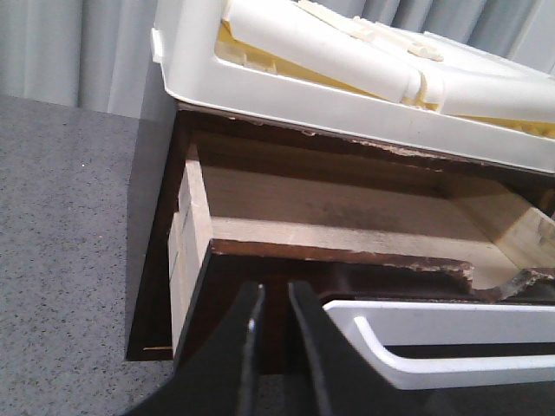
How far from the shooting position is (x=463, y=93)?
305 mm

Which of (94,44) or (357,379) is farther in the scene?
(94,44)

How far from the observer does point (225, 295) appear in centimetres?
18.2

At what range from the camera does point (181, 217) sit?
0.821ft

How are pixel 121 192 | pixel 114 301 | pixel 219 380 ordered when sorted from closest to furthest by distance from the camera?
pixel 219 380 < pixel 114 301 < pixel 121 192

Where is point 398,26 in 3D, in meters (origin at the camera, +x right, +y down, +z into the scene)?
(0.237, -0.323, 0.846)

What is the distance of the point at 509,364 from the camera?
0.208 m

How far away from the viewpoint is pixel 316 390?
0.066 meters

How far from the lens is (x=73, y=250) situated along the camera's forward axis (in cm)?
42.1

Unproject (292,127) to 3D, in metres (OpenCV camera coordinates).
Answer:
(0.010, -0.041, 0.275)

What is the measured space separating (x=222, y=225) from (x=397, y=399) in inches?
10.10

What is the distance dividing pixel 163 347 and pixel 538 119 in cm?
34.0

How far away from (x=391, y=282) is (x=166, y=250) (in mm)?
153

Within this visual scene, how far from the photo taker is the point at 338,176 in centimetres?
44.9

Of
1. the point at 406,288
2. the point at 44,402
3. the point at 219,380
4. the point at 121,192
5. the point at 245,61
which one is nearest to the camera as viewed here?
the point at 219,380

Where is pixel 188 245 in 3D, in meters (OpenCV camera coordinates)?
(-0.045, 0.028, 0.215)

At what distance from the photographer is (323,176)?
43.9cm

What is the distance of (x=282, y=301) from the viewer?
19.3cm

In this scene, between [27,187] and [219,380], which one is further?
[27,187]

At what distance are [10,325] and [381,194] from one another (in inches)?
13.63

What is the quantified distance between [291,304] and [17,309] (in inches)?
13.12

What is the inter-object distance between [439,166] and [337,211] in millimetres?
100

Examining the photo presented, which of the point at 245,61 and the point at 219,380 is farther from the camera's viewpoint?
the point at 245,61
